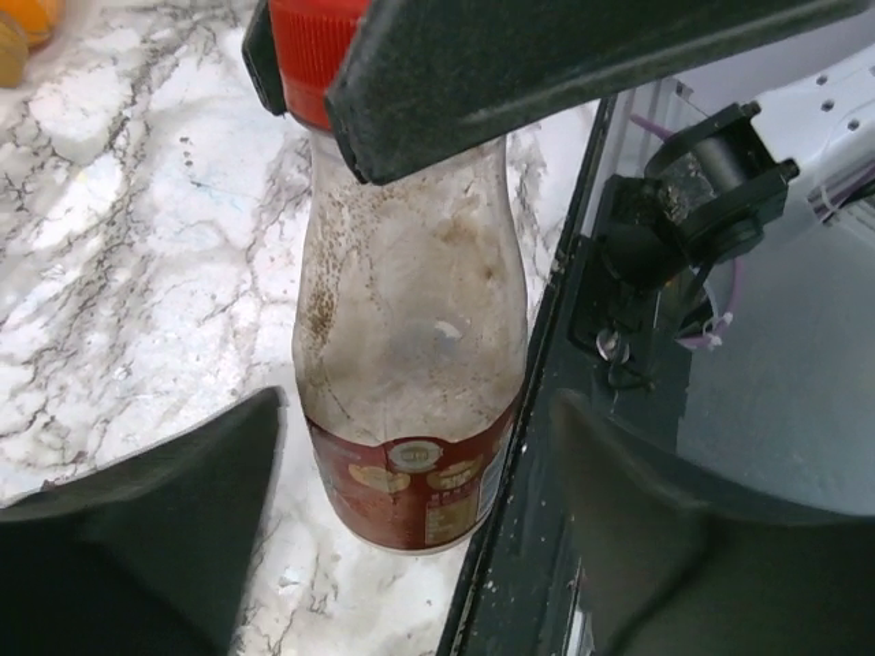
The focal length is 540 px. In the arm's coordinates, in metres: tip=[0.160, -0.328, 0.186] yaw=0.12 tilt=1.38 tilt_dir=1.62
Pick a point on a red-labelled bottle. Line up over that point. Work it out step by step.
Red-labelled bottle: at (412, 338)
Spot straight below the gripper: (417, 402)
Error right in the picture ≈ -0.014 m
Error up in the picture ≈ 0.000 m
Picture right, in the arm's axes = (cos(yaw), sin(yaw)) = (cos(0.12), sin(0.12)) = (0.993, 0.120)
Picture up, in the arm's axes = (-sin(yaw), cos(yaw)) = (-0.120, 0.993)
Move = error right × picture right + error up × picture up = -0.014 × (0.993, 0.120) + 0.000 × (-0.120, 0.993) = (-0.014, -0.002) m
New position = tip + move = (0.160, -0.328) + (-0.014, -0.002) = (0.146, -0.330) m
Length of the move = √((-0.014)² + (-0.002)²) = 0.014 m
Lined up to begin with (within 0.02 m)? 0.014 < 0.02, so yes
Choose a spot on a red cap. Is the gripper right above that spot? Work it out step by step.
Red cap: at (315, 30)
Spot straight below the gripper: (417, 402)
Error right in the picture ≈ -0.046 m
Error up in the picture ≈ 0.019 m
Picture right, in the arm's axes = (cos(yaw), sin(yaw)) = (cos(0.12), sin(0.12)) = (0.993, 0.120)
Picture up, in the arm's axes = (-sin(yaw), cos(yaw)) = (-0.120, 0.993)
Move = error right × picture right + error up × picture up = -0.046 × (0.993, 0.120) + 0.019 × (-0.120, 0.993) = (-0.048, 0.013) m
New position = tip + move = (0.160, -0.328) + (-0.048, 0.013) = (0.112, -0.315) m
Length of the move = √((-0.048)² + 0.013²) = 0.050 m
Lined up (within 0.02 m)? 0.050 ≥ 0.02, so no
